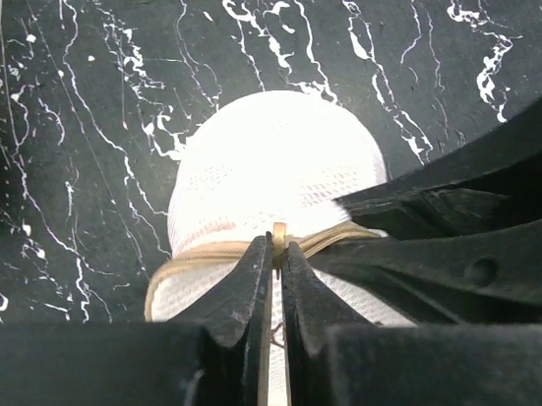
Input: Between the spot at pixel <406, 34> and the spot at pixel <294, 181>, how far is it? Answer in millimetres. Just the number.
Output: 258
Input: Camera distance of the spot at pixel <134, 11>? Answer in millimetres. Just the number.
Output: 350
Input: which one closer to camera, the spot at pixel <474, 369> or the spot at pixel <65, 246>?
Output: spot at pixel <474, 369>
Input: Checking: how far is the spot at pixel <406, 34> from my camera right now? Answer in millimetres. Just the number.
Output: 376
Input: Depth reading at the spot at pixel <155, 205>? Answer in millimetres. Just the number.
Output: 350
